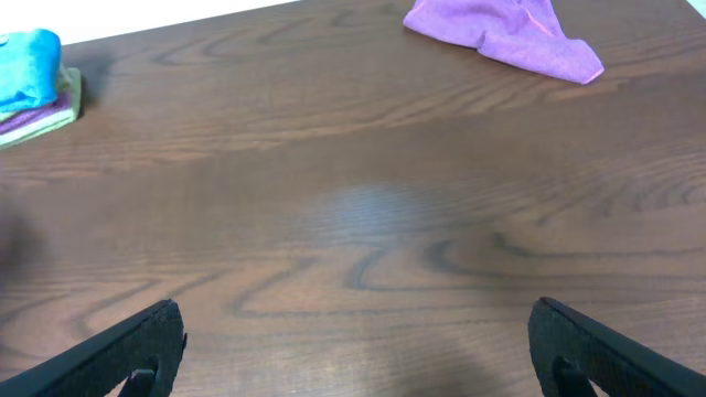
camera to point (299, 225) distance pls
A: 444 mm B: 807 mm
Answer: A
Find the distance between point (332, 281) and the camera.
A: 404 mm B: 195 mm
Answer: A
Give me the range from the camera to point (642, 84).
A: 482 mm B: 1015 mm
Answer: A
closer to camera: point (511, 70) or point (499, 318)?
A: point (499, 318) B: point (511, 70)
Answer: A
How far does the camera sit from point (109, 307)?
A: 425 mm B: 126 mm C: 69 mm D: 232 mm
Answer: A
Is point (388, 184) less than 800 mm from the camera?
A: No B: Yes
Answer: B
